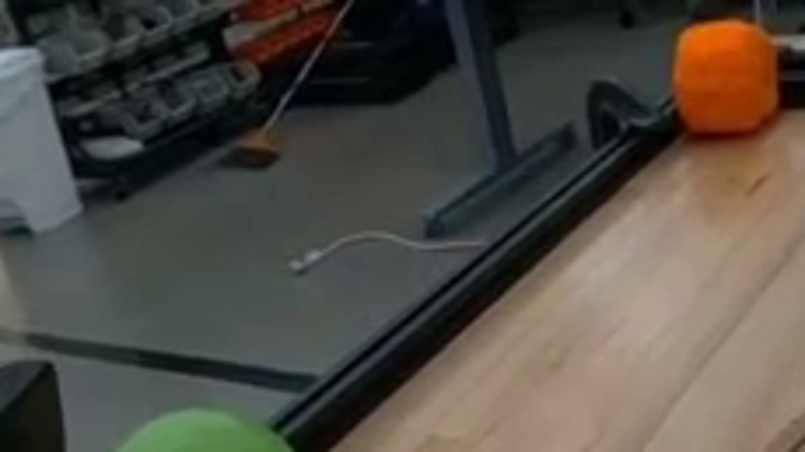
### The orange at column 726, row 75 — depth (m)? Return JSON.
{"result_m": 0.730}

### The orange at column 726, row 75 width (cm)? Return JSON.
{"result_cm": 6.4}

